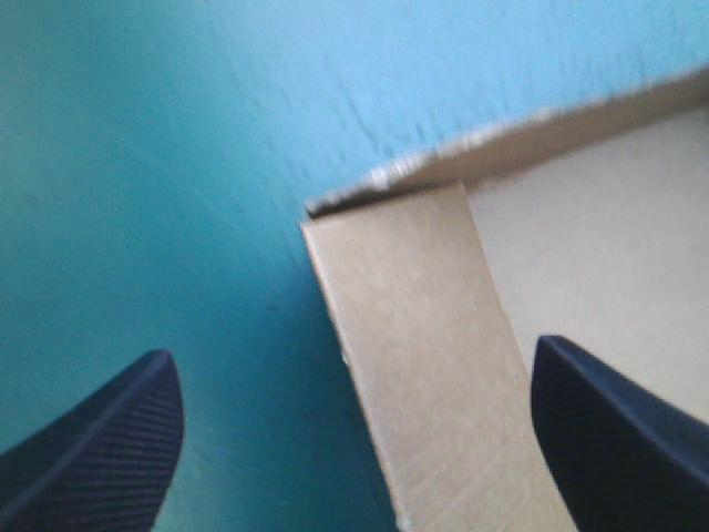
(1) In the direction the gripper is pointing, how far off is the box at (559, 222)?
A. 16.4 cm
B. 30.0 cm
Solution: A
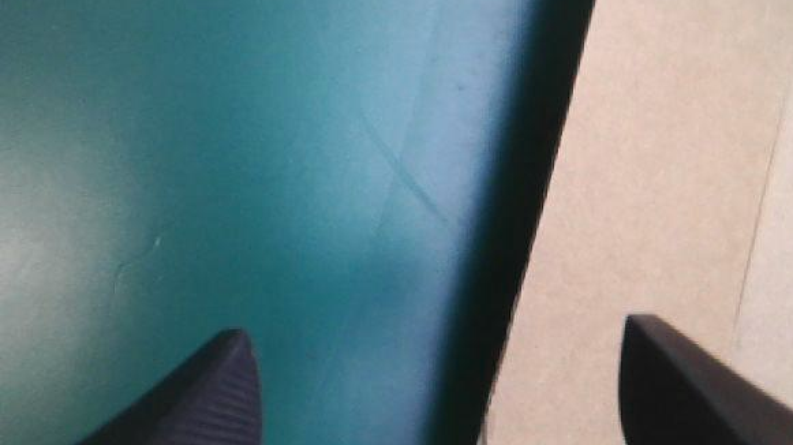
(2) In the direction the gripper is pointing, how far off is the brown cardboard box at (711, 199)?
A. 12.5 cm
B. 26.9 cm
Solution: A
